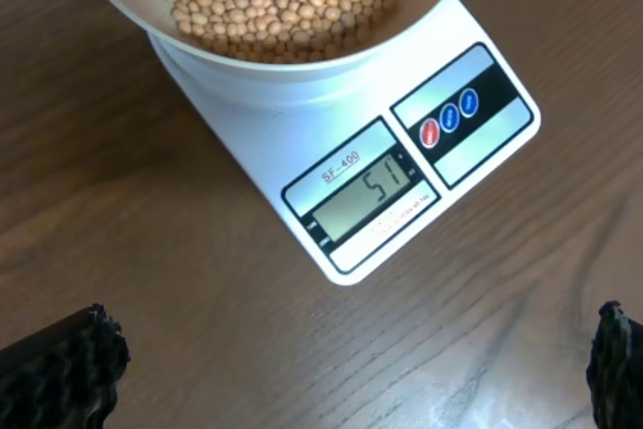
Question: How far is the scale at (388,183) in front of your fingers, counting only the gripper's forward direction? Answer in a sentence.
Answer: It's 16.1 cm.

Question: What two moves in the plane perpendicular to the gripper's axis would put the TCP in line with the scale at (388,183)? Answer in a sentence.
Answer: The gripper should go 1.4 cm to the right and 5.0 cm down.

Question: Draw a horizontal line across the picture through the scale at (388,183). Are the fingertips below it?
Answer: Yes.

